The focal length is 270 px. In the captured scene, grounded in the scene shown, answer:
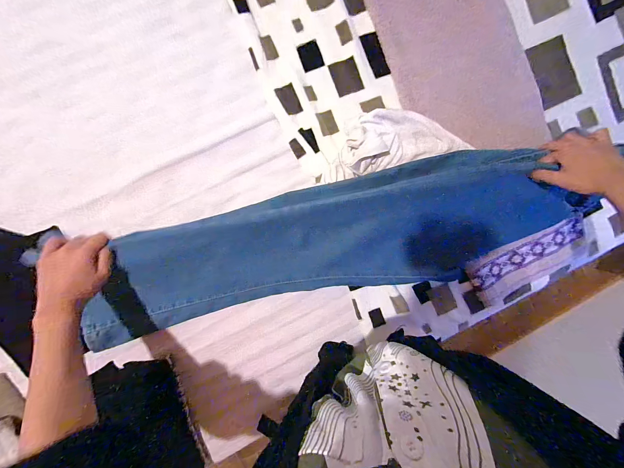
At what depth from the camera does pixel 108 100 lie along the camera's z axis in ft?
1.53

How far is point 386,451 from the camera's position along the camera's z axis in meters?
0.20

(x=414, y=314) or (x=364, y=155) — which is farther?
(x=414, y=314)

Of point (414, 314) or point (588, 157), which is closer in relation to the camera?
point (588, 157)

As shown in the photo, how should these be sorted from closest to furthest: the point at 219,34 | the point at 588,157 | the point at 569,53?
1. the point at 588,157
2. the point at 219,34
3. the point at 569,53

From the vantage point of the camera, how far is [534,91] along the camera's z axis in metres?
0.52

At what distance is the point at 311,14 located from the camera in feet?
1.55

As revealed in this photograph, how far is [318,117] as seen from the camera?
48.6 cm

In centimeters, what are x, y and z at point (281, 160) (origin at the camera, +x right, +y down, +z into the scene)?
(-5.7, -13.8, 49.7)

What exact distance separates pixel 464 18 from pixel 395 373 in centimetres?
62.1

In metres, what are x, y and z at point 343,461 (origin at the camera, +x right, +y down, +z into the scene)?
(0.023, 0.168, 0.197)

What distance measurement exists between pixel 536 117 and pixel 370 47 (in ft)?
1.18

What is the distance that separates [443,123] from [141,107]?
55.1 cm

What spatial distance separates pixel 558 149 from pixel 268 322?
565 millimetres

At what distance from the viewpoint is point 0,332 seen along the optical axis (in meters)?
0.45

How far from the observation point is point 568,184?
1.339 ft

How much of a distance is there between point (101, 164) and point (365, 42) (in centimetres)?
52.1

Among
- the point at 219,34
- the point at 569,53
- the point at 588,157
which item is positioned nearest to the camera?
the point at 588,157

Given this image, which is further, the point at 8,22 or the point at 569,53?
the point at 569,53

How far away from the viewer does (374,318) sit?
51.2 centimetres

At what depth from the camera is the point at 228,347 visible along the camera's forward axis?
0.50 m

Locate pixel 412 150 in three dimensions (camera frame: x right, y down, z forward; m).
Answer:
(0.187, -0.155, 0.495)

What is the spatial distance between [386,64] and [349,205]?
268 millimetres
